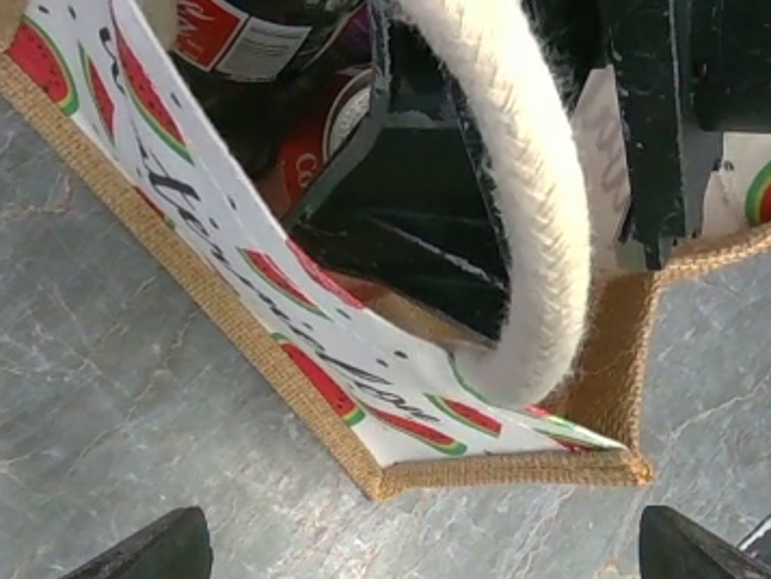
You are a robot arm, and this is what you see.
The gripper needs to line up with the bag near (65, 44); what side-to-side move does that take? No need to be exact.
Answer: Probably 11 cm to the left.
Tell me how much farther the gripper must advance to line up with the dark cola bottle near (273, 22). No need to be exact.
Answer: Approximately 13 cm.
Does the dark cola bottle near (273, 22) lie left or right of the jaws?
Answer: Left, judging by the image.
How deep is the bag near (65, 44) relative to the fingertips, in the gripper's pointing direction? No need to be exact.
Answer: Roughly 17 cm.
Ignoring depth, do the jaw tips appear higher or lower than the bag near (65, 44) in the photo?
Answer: In the photo, the jaw tips appear lower than the bag near (65, 44).
